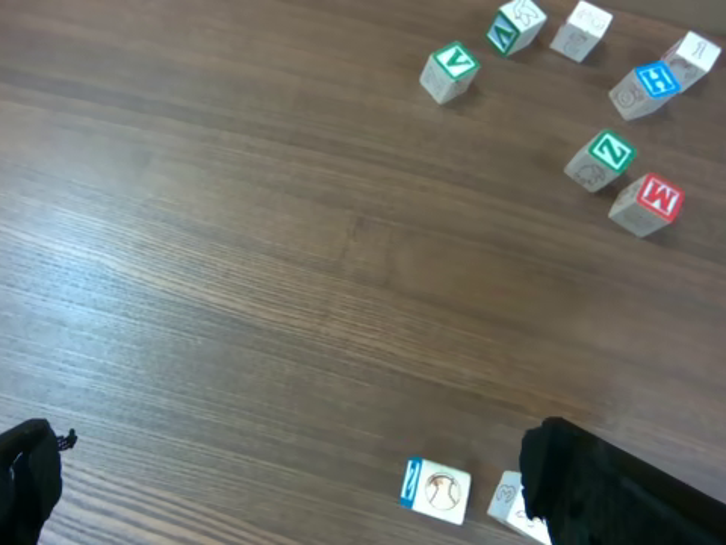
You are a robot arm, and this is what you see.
Aligning the fingers with the small wooden cube at (451, 68), as seen in the wrist camera, takes a vertical move of 0.048 m up.
I need to move sideways to line up with the pale wooden cube at (646, 209), and the move is 0.254 m right.
The fingertips would come level with the small wooden cube at (451, 68) after a forward move of 0.344 m.
The left/right displacement of the small wooden cube at (451, 68) relative to the tool tip is 0.119 m right.
In the gripper's forward direction, the gap from the tips to the pale wooden cube at (646, 209) measures 0.270 m.
